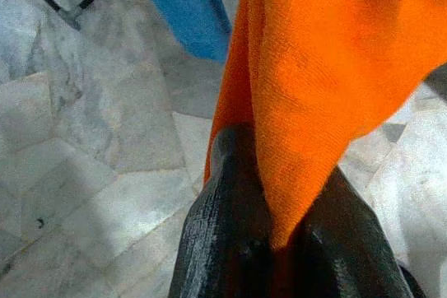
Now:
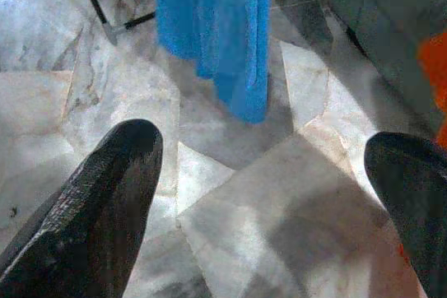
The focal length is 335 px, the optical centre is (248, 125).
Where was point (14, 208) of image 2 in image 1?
[39, 219]
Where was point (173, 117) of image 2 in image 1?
[160, 88]
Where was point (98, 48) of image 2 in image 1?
[62, 38]
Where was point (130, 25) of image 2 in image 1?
[86, 3]
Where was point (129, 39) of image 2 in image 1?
[90, 19]
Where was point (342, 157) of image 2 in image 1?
hidden
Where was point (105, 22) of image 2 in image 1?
[59, 9]
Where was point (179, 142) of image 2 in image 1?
[174, 112]
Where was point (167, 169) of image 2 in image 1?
[170, 143]
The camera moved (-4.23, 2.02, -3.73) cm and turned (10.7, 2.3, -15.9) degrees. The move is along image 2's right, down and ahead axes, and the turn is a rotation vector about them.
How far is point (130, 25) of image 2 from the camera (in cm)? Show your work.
Same point in image 1: (86, 3)
Lens distortion: small
Without the rotation = (86, 3) rotated by (-10.7, -2.3, 15.9) degrees = (109, 29)
Shift in x = 109 - 130 = -21 px
Pixels from centre = 109 - 248 = -139 px
Depth = (focal length * move right - pixels from centre * move ahead) / shift = (335 * (-4.23) - (-139) * (-3.73)) / (-21) = (-1417.05 - 518.47) / (-21) = -1935.52 / (-21) = 92.2 cm
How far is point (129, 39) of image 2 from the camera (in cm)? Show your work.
Same point in image 1: (90, 19)
Lens distortion: small
Without the rotation = (90, 19) rotated by (-10.7, -2.3, 15.9) degrees = (108, 44)
Shift in x = 108 - 129 = -21 px
Pixels from centre = 108 - 248 = -140 px
Depth = (focal length * move right - pixels from centre * move ahead) / shift = (335 * (-4.23) - (-140) * (-3.73)) / (-21) = (-1417.05 - 522.2) / (-21) = -1939.25 / (-21) = 92.3 cm
